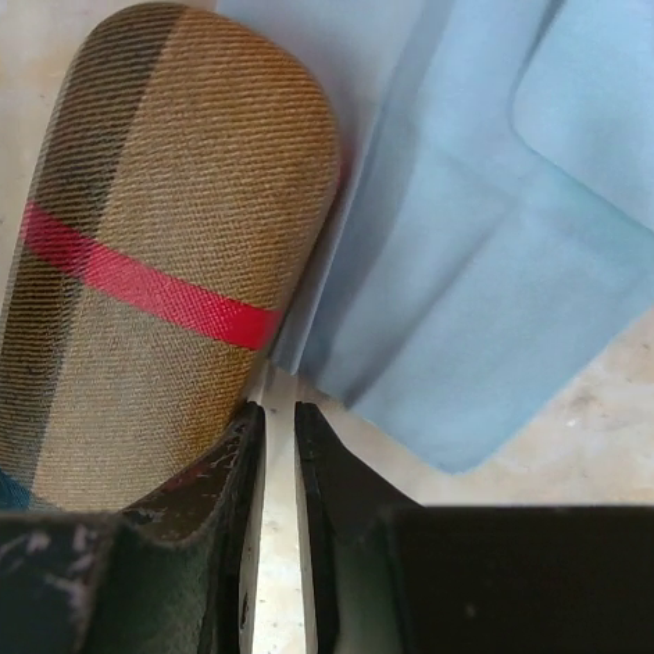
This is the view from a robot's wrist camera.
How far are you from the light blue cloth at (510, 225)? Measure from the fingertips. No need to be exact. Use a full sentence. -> The light blue cloth at (510, 225) sits 0.07 metres from the gripper's fingertips.
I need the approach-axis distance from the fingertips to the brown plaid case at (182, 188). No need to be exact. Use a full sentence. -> The fingertips would draw even with the brown plaid case at (182, 188) after a forward move of 0.01 metres.
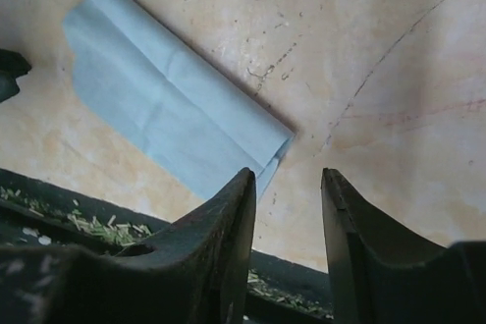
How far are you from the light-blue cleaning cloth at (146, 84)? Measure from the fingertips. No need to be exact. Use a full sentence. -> The light-blue cleaning cloth at (146, 84) sits 0.10 metres from the gripper's fingertips.
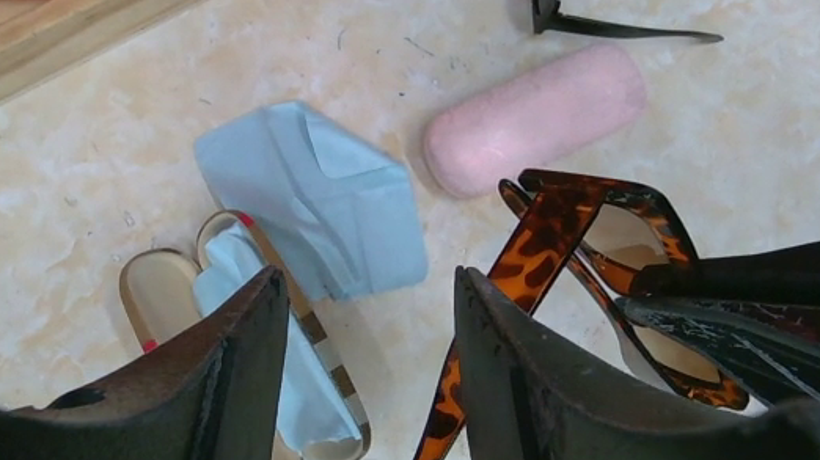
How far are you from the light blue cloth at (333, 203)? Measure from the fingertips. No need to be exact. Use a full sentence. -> The light blue cloth at (333, 203) sits 0.25 metres from the gripper's fingertips.
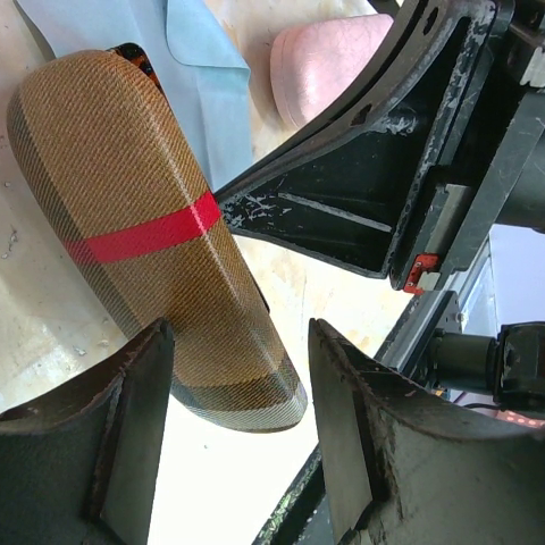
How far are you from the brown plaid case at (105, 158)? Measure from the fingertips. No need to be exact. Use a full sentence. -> The brown plaid case at (105, 158) sits 0.07 metres from the gripper's fingertips.
